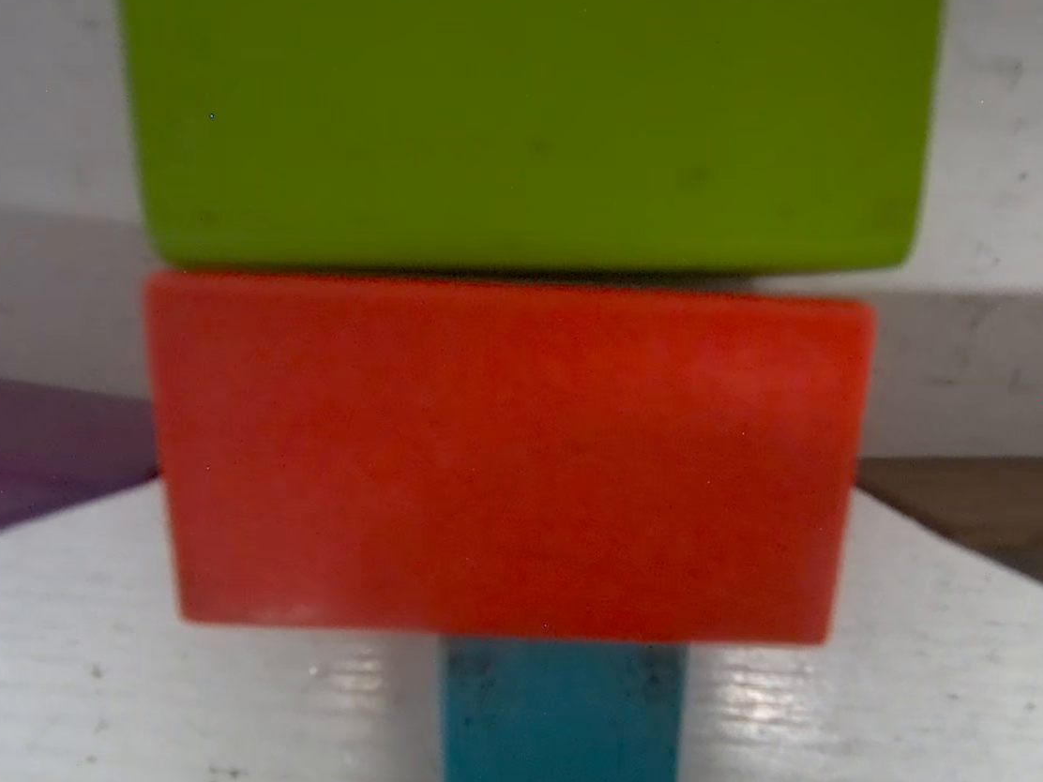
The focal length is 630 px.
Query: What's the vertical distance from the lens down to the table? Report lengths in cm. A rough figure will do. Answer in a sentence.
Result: The camera is 8 cm above the table.
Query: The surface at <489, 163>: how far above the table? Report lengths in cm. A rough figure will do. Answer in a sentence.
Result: The surface at <489, 163> is 3 cm above the table.
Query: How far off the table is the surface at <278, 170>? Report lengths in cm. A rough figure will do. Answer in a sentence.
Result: Measured up from the table, the surface at <278, 170> is at 3 cm.
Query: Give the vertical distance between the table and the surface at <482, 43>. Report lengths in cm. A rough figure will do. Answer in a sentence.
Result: Measured up from the table, the surface at <482, 43> is at 3 cm.
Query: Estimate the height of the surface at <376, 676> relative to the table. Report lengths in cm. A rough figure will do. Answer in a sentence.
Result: Measured up from the table, the surface at <376, 676> is at 0 cm.
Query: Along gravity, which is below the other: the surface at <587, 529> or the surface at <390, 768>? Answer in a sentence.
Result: The one that's lower is the surface at <390, 768>.
